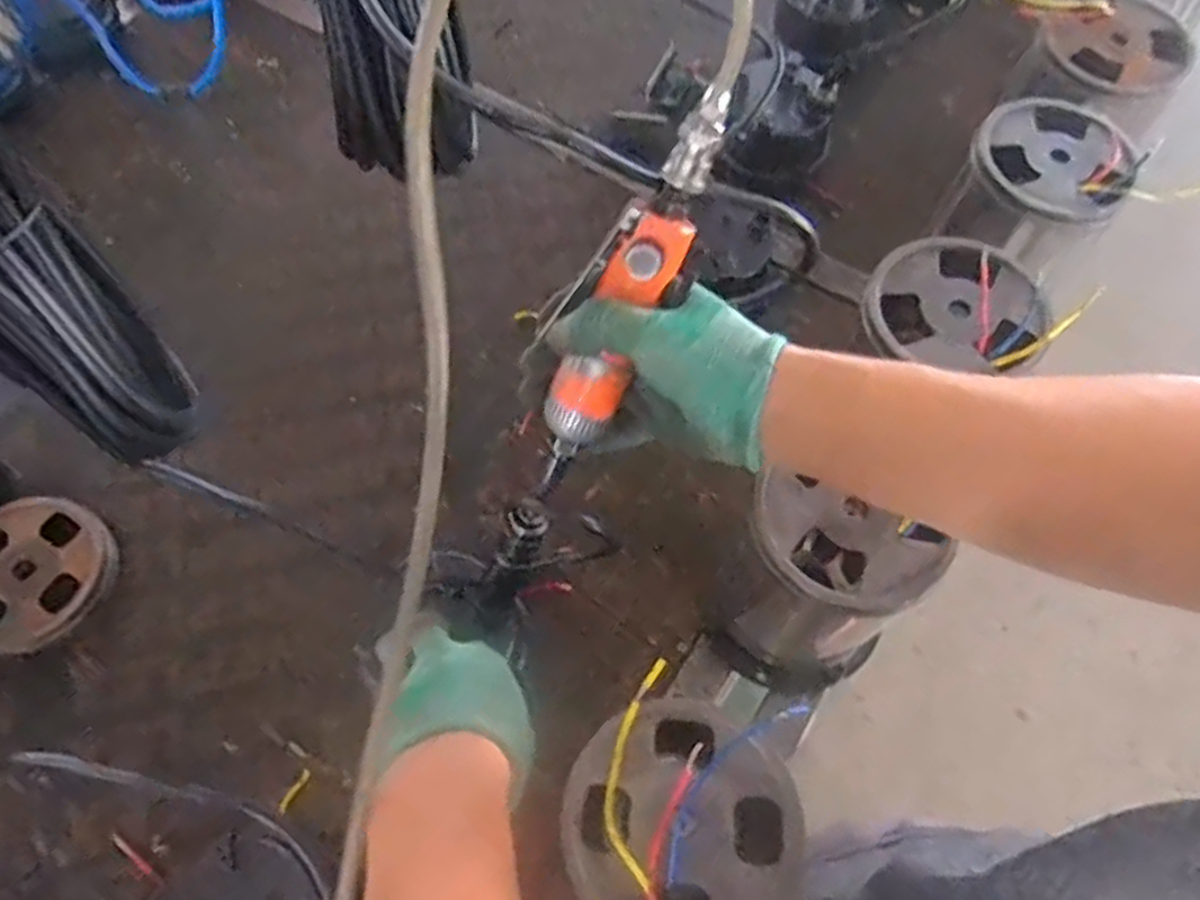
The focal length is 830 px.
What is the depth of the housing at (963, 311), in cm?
54.9
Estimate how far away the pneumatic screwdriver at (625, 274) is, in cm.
45.0
